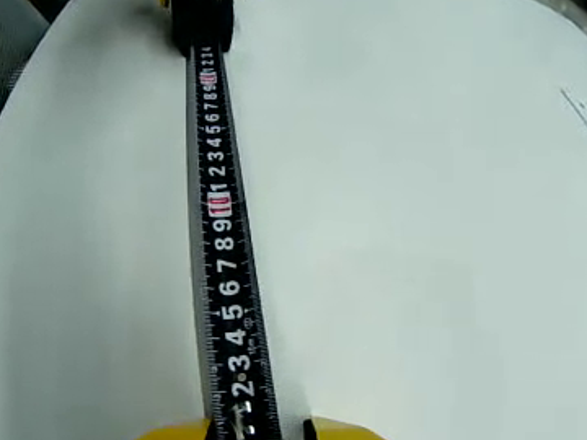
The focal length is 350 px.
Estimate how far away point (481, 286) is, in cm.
15.4
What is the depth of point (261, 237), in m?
0.16
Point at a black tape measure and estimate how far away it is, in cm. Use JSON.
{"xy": [235, 359], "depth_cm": 12.8}
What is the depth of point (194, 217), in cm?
15.9
